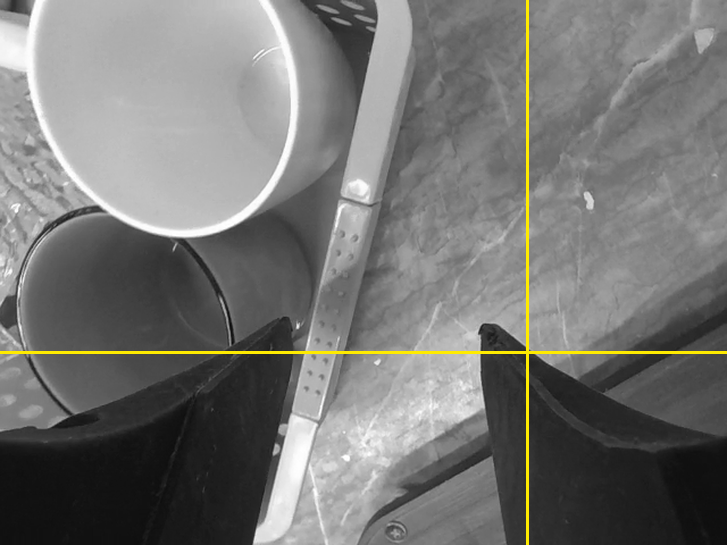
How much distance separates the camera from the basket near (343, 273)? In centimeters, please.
~15.7cm

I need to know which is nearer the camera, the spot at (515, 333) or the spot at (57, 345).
the spot at (57, 345)

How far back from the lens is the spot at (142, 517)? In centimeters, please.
~6.7cm

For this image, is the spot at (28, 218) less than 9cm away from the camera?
no

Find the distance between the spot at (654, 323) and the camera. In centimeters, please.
~21.3cm

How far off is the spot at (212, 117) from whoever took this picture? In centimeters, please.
~20.7cm

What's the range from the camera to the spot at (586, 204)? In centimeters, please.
~20.9cm

